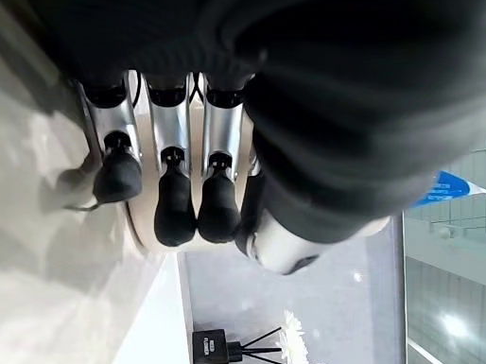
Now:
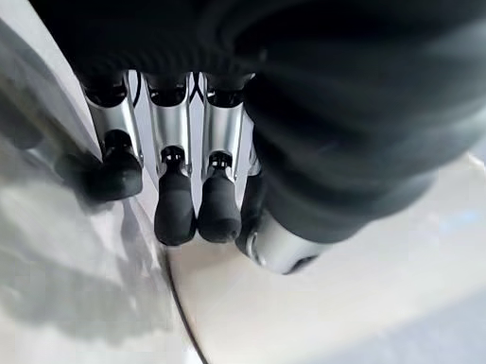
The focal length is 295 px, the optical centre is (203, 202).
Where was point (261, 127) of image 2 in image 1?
on the gripper
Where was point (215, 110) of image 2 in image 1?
on the gripper
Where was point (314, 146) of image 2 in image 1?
on the gripper
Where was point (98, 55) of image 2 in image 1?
on the gripper
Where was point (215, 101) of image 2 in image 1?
on the gripper
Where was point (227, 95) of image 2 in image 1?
on the gripper
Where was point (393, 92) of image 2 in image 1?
on the gripper
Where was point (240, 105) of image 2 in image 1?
on the gripper
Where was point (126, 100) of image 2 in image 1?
on the gripper
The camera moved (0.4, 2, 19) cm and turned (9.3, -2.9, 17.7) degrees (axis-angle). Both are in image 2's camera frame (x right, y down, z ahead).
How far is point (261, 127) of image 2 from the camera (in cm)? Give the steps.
Same point in image 1: it moves with the camera, so can't triangulate
Depth by eye ≈ 7.0 cm
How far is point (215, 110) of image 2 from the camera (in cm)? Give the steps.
Same point in image 1: it moves with the camera, so can't triangulate
Depth by eye ≈ 12.2 cm
